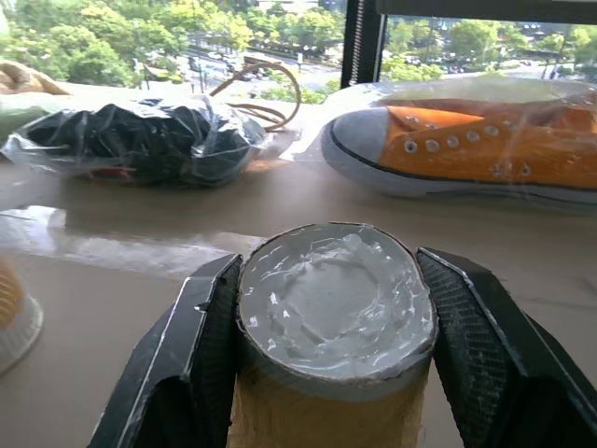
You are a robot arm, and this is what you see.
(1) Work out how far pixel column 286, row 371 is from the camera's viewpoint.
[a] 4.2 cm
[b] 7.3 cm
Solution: [b]
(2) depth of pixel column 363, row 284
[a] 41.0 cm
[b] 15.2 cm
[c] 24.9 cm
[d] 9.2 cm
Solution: [d]
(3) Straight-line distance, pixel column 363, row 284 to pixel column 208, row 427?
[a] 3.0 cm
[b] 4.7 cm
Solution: [b]
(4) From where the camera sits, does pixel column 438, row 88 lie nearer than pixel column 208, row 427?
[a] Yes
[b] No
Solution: [b]
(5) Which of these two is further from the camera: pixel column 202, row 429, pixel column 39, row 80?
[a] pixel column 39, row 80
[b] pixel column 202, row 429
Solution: [a]
